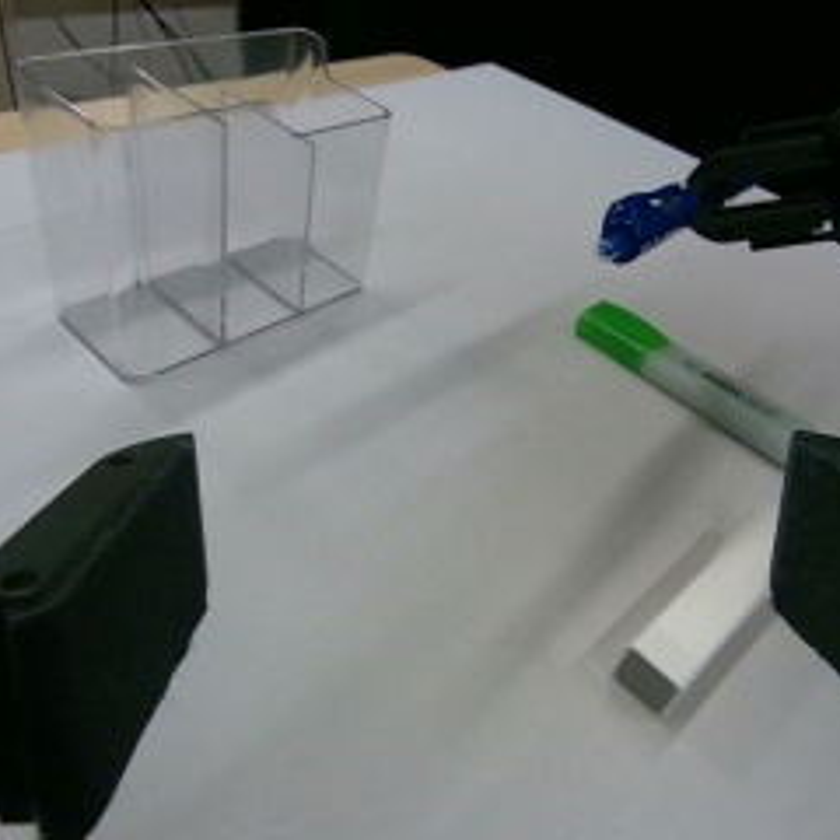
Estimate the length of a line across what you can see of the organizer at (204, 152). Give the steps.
True size ≈ 13.1 cm
Edge pixels: (45, 226), (378, 162)
Size in pixels = sqrt((378 - 45)^2 + (226 - 162)^2) = 339 px
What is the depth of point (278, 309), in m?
0.328
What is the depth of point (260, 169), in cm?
27.5
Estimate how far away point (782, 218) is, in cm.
23.4
